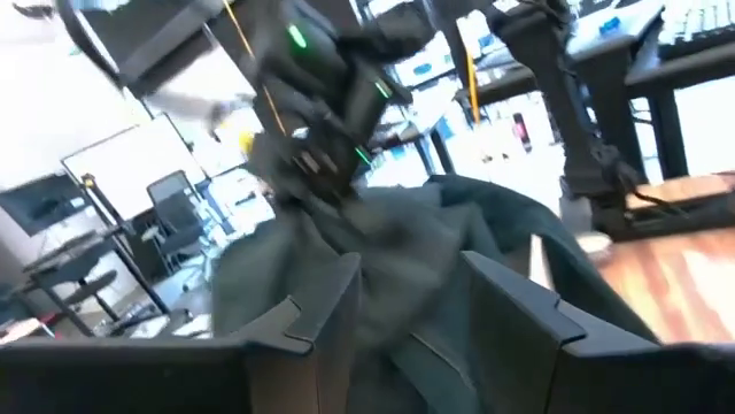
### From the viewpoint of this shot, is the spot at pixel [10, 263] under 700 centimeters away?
Yes

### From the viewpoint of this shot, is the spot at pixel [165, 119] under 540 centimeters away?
Yes

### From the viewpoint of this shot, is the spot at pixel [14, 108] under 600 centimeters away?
Yes

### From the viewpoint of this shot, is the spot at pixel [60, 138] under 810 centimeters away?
Yes

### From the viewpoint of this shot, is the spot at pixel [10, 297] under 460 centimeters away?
Yes

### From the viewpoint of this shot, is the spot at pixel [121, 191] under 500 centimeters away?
Yes

